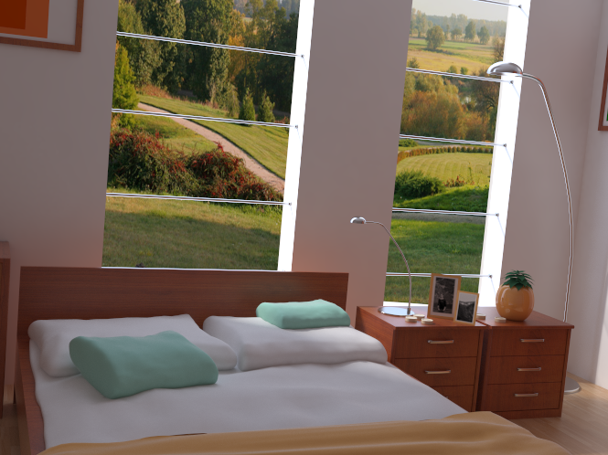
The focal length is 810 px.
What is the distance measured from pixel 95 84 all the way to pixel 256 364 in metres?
1.41

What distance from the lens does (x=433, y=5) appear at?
5966 mm

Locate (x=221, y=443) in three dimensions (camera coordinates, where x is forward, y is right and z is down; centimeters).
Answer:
(216, -22, 57)

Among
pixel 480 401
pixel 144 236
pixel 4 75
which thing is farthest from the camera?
pixel 144 236

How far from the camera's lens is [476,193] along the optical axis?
614 cm

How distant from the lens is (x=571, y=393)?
4097mm

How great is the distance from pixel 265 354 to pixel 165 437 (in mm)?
827

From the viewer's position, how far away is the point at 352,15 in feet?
12.6

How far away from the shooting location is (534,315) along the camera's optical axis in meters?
3.80

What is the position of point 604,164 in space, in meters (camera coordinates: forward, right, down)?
(4.29, 1.59, -0.34)

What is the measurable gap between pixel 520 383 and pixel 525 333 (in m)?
0.23

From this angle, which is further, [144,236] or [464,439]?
[144,236]

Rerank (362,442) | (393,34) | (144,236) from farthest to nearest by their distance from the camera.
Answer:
(144,236) → (393,34) → (362,442)

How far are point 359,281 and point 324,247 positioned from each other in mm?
269

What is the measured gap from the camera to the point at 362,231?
4.01 metres

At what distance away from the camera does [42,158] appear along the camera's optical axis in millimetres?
3414

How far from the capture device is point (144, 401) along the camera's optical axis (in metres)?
2.49

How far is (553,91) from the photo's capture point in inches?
169

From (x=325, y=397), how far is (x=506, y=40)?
2502mm

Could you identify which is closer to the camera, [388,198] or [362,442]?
[362,442]

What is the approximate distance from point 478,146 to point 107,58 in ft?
11.2

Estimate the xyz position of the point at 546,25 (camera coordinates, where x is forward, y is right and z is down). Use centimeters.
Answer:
(423, 127, -106)
